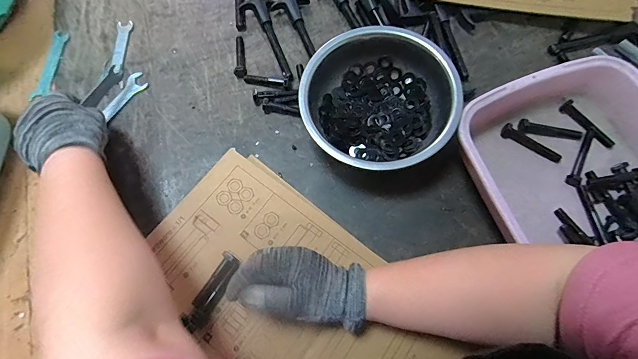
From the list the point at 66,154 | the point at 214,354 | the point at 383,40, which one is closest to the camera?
the point at 66,154

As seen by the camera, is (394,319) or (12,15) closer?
(394,319)

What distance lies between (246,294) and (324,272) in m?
0.070

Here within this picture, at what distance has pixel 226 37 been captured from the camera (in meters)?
0.485

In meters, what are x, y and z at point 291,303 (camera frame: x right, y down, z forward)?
(-0.023, 0.106, 0.299)

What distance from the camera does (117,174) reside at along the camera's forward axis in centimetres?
41.2

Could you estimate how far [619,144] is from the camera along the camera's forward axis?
426 mm

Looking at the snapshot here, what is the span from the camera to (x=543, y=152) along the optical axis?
0.431m

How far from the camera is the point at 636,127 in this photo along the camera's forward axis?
410 millimetres

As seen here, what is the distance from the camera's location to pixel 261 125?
44.2 centimetres

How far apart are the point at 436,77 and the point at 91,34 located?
46.1cm

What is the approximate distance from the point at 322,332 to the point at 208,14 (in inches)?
17.44

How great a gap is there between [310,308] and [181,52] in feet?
1.233

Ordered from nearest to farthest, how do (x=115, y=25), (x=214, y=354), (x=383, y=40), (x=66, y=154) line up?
(x=66, y=154)
(x=214, y=354)
(x=383, y=40)
(x=115, y=25)

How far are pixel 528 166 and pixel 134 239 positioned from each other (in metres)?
0.438

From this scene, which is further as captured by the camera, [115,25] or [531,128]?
[115,25]

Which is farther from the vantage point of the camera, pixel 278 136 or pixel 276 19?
pixel 276 19

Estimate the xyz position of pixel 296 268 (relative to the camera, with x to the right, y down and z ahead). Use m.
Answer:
(-0.020, 0.078, 0.307)

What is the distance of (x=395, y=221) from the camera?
1.338 ft

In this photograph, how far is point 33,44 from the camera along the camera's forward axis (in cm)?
47.2

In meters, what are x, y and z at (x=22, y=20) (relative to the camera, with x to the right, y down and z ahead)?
(-0.413, -0.221, 0.487)

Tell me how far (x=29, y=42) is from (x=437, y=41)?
21.80 inches

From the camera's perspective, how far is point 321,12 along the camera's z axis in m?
0.507
